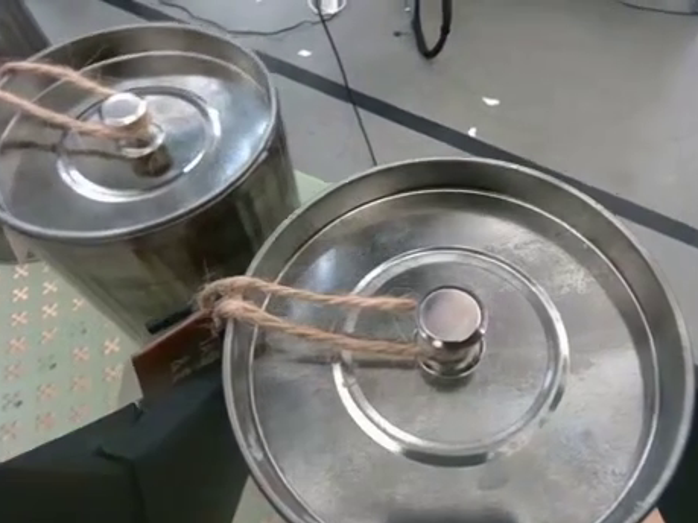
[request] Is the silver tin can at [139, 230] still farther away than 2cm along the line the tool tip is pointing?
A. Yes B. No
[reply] B. No
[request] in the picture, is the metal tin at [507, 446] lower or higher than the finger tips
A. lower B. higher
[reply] A. lower
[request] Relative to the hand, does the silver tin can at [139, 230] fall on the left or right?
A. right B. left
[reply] B. left
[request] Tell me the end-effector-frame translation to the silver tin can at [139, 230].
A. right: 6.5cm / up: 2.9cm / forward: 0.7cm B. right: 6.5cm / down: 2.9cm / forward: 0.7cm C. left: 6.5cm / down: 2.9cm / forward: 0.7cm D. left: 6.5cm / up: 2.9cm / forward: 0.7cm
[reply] D. left: 6.5cm / up: 2.9cm / forward: 0.7cm
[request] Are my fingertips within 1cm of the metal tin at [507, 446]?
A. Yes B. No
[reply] B. No
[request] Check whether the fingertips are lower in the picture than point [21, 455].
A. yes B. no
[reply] B. no
